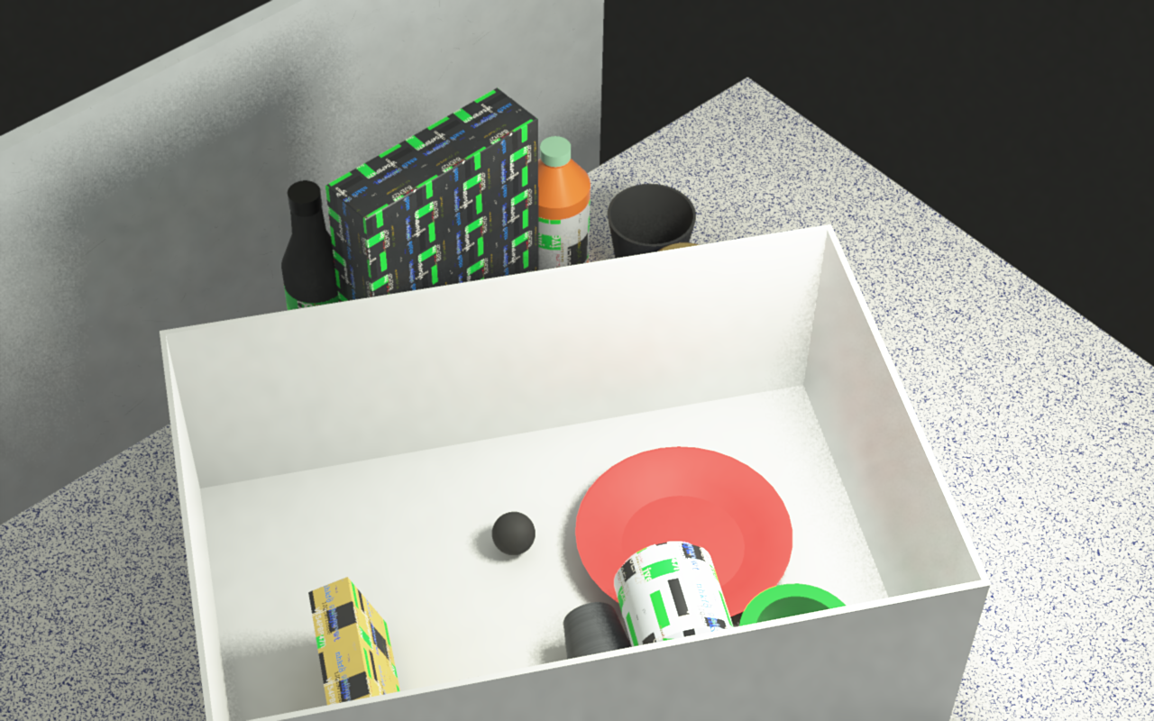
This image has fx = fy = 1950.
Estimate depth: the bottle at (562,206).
1.91 m.

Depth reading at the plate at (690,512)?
It's 1.80 m away.

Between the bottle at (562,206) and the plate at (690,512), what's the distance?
~0.33 m

